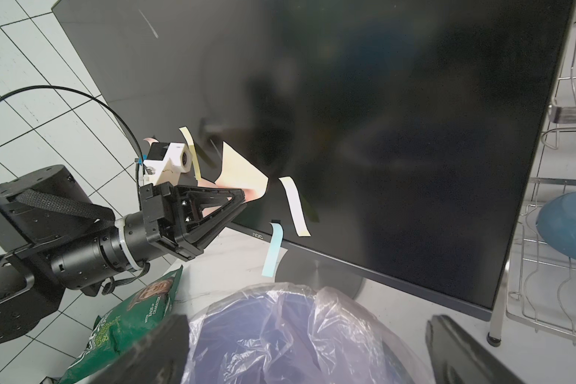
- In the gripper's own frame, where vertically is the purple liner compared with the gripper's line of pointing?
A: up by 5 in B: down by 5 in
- B
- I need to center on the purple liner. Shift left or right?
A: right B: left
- B
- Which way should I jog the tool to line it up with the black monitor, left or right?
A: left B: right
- B
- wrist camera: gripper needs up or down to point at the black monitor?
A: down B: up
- B
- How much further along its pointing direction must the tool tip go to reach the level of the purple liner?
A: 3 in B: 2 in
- A
